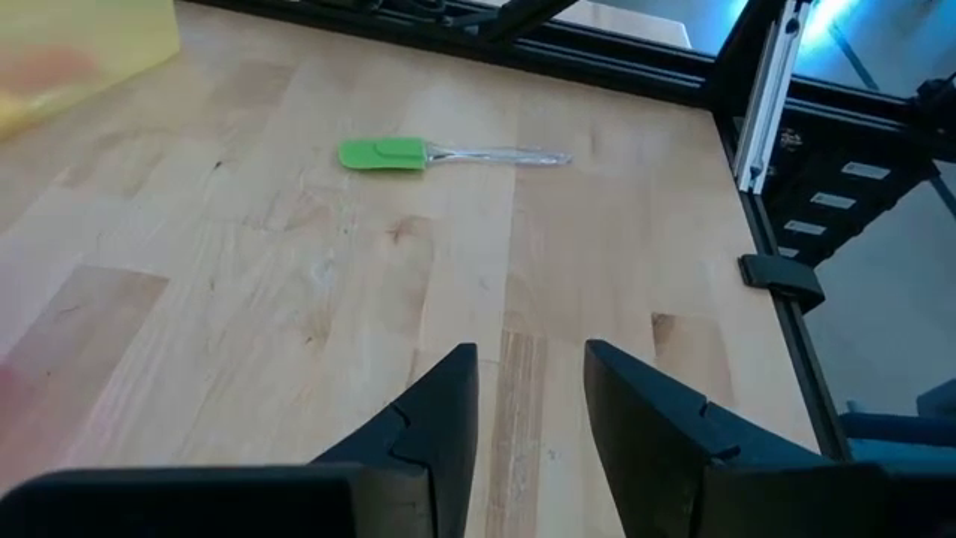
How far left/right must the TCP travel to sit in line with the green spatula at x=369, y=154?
Compared with the fingertips, the green spatula at x=369, y=154 sits off to the side by 9.1 cm left.

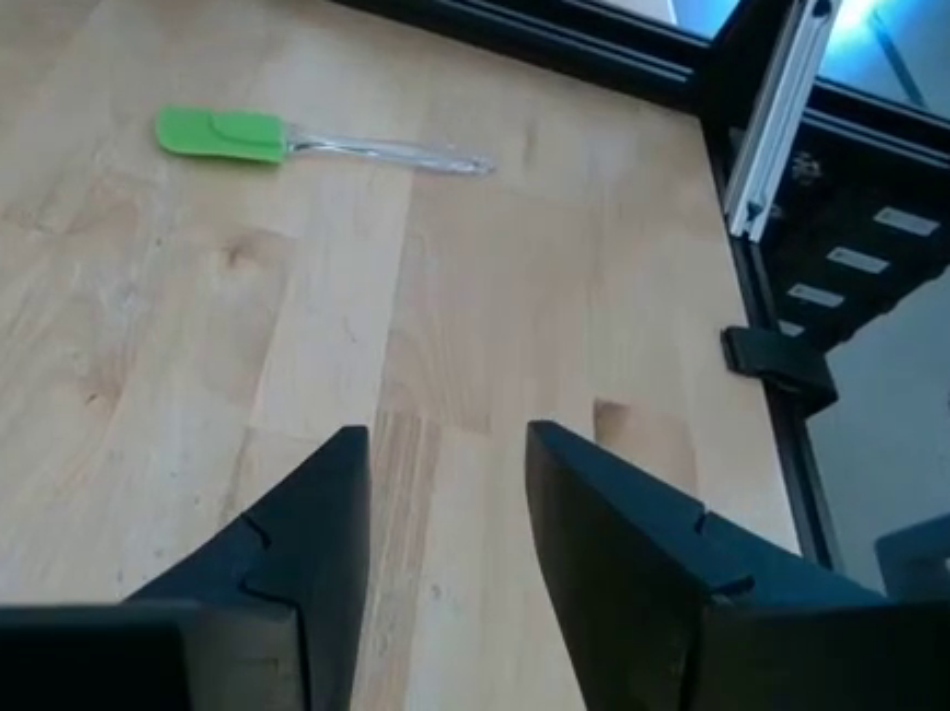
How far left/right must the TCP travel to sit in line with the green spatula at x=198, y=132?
Compared with the fingertips, the green spatula at x=198, y=132 sits off to the side by 9.6 cm left.

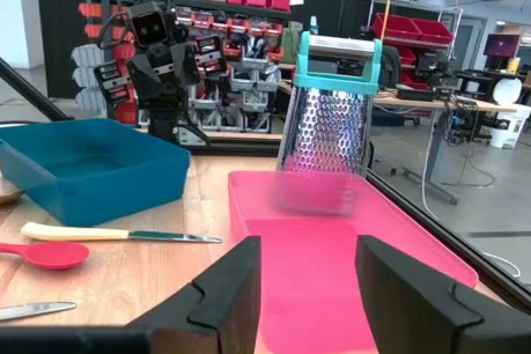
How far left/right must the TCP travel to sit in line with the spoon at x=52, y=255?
Compared with the fingertips, the spoon at x=52, y=255 sits off to the side by 22.8 cm left.

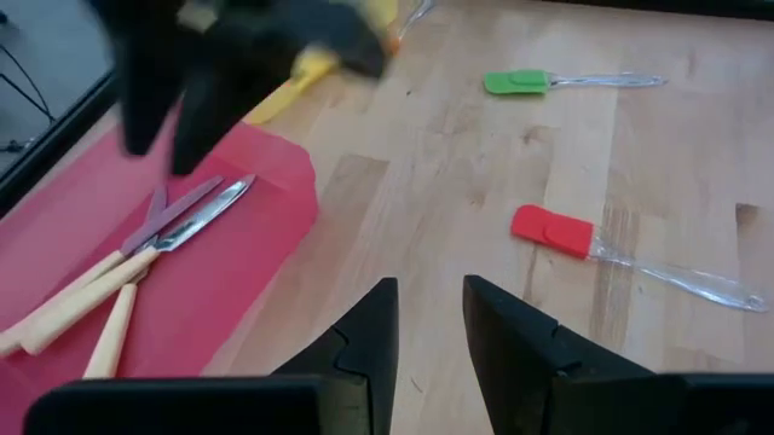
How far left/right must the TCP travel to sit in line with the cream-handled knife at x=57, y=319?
Compared with the fingertips, the cream-handled knife at x=57, y=319 sits off to the side by 26.2 cm left.

